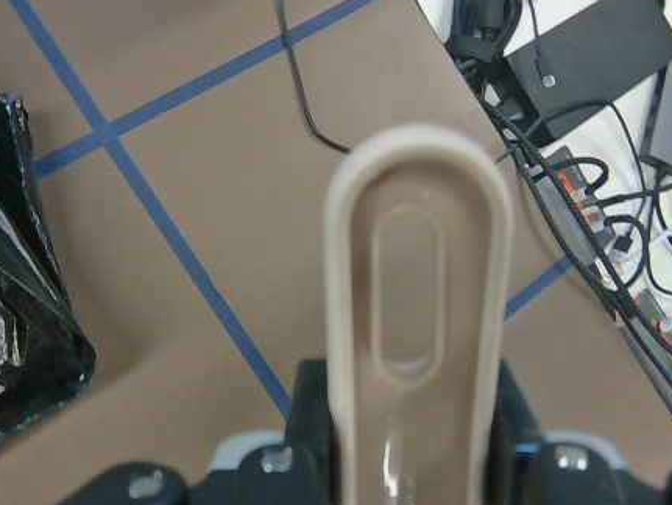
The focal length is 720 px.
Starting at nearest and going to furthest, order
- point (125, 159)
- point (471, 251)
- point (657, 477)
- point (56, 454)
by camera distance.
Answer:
1. point (471, 251)
2. point (56, 454)
3. point (125, 159)
4. point (657, 477)

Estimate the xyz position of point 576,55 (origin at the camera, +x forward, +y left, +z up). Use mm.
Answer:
(677, -228, 188)

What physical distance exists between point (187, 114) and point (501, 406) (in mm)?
401

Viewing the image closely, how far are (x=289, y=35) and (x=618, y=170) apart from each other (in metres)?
0.359

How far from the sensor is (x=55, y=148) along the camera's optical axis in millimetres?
463

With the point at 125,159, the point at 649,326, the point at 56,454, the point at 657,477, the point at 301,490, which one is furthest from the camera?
the point at 649,326

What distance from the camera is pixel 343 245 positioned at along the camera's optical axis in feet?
0.426

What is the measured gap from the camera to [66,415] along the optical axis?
433 mm

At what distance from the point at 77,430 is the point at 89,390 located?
24 mm

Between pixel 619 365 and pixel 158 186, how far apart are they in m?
0.377

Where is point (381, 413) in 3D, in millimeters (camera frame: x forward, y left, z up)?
(159, -10, -35)

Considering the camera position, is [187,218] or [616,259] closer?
[187,218]

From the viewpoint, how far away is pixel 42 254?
40.6 cm

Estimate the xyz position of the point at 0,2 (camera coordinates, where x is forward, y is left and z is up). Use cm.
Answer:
(47.2, 22.0, 16.4)

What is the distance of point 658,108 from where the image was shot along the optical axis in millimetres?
716

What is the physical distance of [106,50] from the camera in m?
0.486

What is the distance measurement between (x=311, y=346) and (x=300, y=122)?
160 millimetres

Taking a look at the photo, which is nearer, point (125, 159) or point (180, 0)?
point (125, 159)

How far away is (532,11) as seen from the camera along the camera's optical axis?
66.0 cm

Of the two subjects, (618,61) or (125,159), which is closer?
(125,159)

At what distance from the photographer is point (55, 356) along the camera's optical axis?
40.2cm

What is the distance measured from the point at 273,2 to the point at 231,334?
246mm

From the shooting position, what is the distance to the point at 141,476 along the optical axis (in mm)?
105
